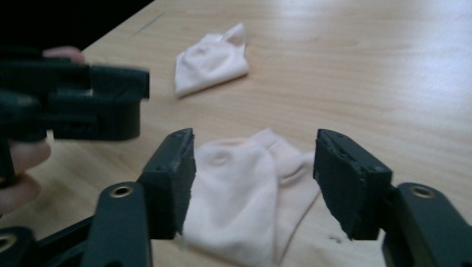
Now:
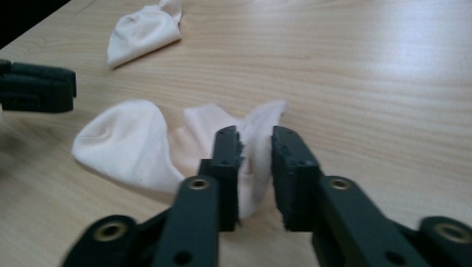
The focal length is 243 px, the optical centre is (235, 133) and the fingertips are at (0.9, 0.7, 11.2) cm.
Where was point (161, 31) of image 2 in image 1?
[230, 65]
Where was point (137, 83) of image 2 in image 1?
[206, 117]
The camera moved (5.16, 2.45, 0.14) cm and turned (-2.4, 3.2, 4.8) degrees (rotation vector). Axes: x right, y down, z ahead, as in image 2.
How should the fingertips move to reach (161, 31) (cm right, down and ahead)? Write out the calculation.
Match in image 1: (230, 65)
Lens distortion: small
Corrected for the turn = (230, 65) rotated by (2.4, -3.2, -4.8) degrees = (210, 55)
Parallax in x = 210 − 161 = 49 px
Pixels from centre = 210 − 235 = -25 px
Depth = (focal length × move right − pixels from centre × move ahead) ÷ parallax = (243 × 5.16 − (-25) × 0.14) ÷ 49 = (1253.88 − (-3.5)) ÷ 49 = 1257.38 ÷ 49 = 25.7 cm
Right of the camera = (x − centre x) × depth ÷ focal length = (161 − 235) × 25.7 ÷ 243 = -7.8 cm
Down from the camera = (y − centre y) × depth ÷ focal length = (31 − 133) × 25.7 ÷ 243 = -10.8 cm
Offset = (right, down, depth) − fingertips = (-7.8, -10.8, 25.7) − (0.9, 0.7, 11.2) = (-8.7, -11.5, 14.5) cm
Between the fingers? no
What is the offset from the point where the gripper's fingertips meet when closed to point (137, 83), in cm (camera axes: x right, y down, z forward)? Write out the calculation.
Match in image 1: (206, 117)
Lens distortion: small
Corrected for the turn = (206, 117) rotated by (2.4, -3.2, -4.8) degrees = (190, 110)
Parallax in x = 190 − 137 = 53 px
Pixels from centre = 190 − 235 = -45 px
Depth = (focal length × move right − pixels from centre × move ahead) ÷ parallax = (243 × 5.16 − (-45) × 0.14) ÷ 53 = (1253.88 − (-6.3)) ÷ 53 = 1260.18 ÷ 53 = 23.8 cm
Right of the camera = (x − centre x) × depth ÷ focal length = (137 − 235) × 23.8 ÷ 243 = -9.6 cm
Down from the camera = (y − centre y) × depth ÷ focal length = (83 − 133) × 23.8 ÷ 243 = -4.9 cm
Offset = (right, down, depth) − fingertips = (-9.6, -4.9, 23.8) − (0.9, 0.7, 11.2) = (-10.5, -5.6, 12.6) cm
Between the fingers? no
